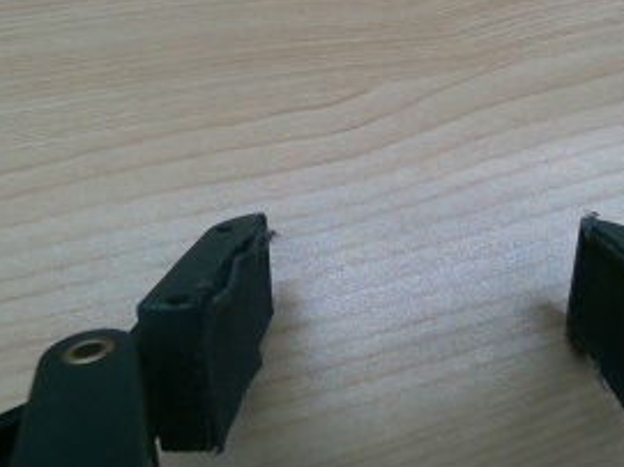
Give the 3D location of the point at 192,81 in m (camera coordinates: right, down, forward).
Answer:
(-0.033, -0.043, 0.144)

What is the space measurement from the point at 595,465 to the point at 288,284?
0.071m

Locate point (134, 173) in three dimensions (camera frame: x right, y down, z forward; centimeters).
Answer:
(-4.4, -1.5, 13.1)

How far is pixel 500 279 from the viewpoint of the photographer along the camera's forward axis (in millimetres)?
107

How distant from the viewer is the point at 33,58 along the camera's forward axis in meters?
0.154

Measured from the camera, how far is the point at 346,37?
0.148 meters

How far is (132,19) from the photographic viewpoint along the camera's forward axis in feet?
0.522

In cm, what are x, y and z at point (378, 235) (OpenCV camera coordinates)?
(1.6, 0.1, 11.6)

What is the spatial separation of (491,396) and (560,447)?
15 millimetres

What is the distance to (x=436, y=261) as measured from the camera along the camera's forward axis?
111 mm

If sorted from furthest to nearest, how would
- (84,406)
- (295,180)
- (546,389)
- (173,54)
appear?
(173,54), (295,180), (546,389), (84,406)

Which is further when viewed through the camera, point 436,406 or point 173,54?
point 173,54

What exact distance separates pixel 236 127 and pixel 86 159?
0.126 ft

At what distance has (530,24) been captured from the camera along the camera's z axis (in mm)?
144

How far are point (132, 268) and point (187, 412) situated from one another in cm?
5.6

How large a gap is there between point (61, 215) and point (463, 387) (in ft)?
0.332

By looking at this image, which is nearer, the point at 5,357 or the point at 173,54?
the point at 5,357

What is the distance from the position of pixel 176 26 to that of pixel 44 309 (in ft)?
0.297

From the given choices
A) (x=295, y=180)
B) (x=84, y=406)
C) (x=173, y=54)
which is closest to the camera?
(x=84, y=406)

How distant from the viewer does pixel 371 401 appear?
0.099 metres

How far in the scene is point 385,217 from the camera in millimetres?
118

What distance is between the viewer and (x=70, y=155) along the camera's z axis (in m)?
0.136

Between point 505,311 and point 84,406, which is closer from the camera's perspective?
point 84,406
